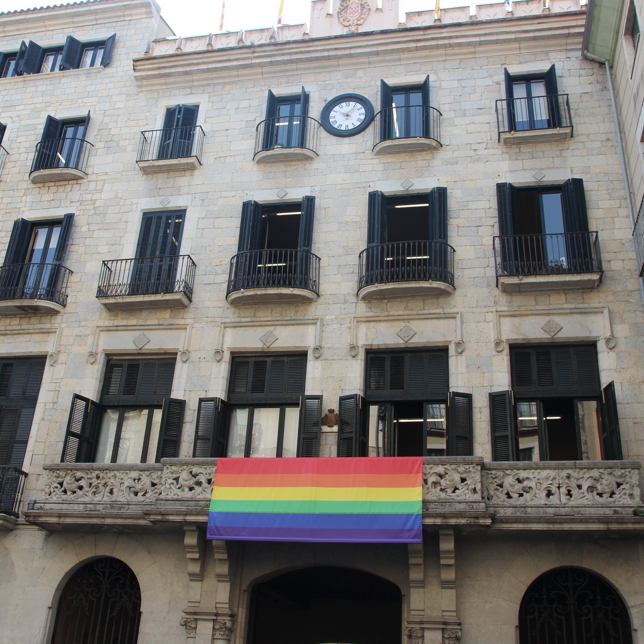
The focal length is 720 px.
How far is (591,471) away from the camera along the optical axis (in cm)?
1355

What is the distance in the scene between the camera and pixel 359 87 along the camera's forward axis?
66.2 ft

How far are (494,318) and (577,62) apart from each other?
7875 millimetres

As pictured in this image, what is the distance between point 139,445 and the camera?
1708 cm

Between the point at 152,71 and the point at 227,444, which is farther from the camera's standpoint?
the point at 152,71

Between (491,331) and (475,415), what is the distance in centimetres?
200

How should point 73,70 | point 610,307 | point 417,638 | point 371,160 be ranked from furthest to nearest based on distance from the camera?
point 73,70, point 371,160, point 610,307, point 417,638

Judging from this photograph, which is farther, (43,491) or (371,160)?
(371,160)

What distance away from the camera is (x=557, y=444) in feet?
50.2

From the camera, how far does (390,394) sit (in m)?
16.2

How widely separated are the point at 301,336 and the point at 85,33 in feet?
43.7

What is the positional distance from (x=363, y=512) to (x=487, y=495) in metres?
2.40

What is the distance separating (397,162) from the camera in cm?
1877

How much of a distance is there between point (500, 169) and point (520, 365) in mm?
5215

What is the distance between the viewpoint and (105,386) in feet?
58.3

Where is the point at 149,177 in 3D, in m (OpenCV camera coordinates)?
(-4.78, -4.02, 20.12)

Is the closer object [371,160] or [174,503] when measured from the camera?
[174,503]

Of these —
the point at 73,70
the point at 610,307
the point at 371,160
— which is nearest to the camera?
the point at 610,307

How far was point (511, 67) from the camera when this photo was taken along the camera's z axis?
1941cm

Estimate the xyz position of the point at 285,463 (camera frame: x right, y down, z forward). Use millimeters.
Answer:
(-736, 2831, 14500)

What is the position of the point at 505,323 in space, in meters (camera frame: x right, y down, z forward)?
(4.12, 0.04, 16.23)

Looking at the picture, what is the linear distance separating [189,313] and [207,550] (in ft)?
19.1

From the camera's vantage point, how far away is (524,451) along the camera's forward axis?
1522 cm
